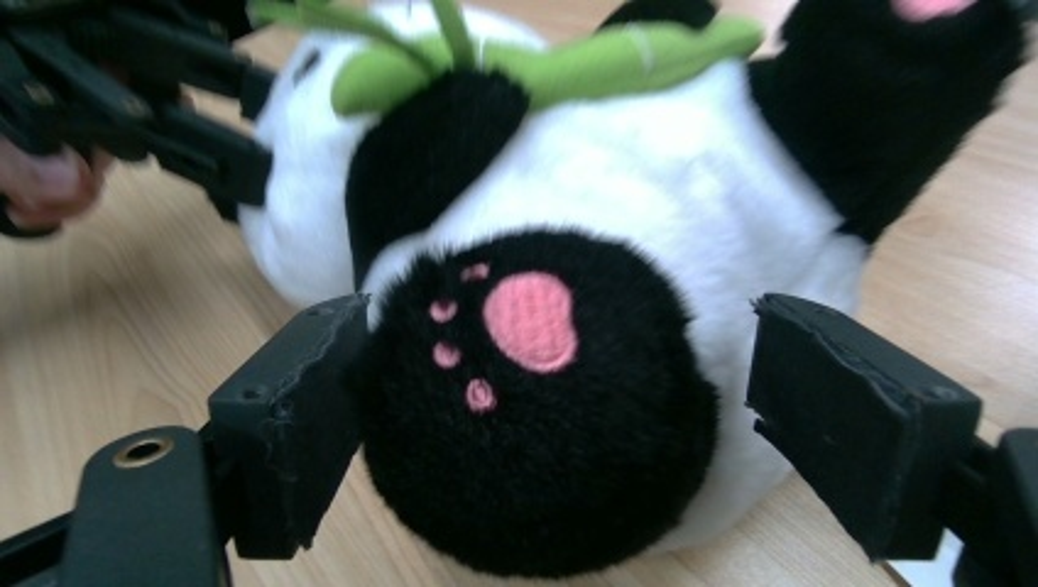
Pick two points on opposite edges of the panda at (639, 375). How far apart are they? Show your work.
Physical size ≈ 9.9 cm
Edges: (631, 91), (644, 549)
Size in pixels = √((644 − 631)² + (549 − 91)²) = 458 px
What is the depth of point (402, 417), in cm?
8.9
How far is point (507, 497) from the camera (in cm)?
8.3
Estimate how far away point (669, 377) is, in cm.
8.8
